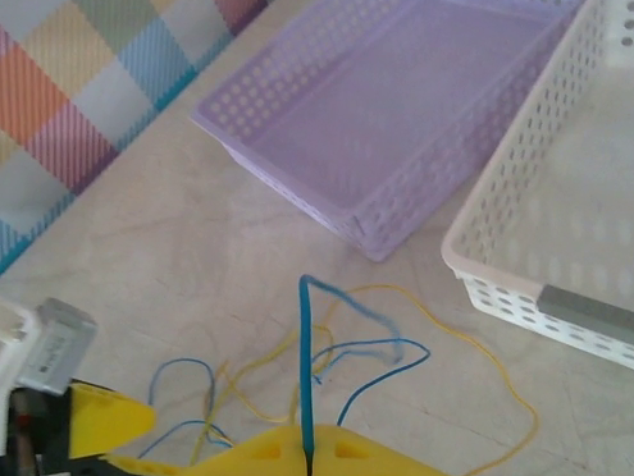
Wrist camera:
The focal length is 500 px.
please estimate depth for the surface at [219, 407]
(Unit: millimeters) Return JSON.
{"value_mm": 397}

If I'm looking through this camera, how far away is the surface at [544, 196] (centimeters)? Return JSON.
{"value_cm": 39.9}

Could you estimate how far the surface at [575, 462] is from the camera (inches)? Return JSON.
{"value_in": 11.5}

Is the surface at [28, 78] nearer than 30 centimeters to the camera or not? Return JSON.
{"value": false}

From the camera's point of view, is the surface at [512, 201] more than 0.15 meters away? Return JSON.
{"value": true}

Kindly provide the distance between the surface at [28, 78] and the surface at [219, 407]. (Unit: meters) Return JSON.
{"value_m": 0.485}

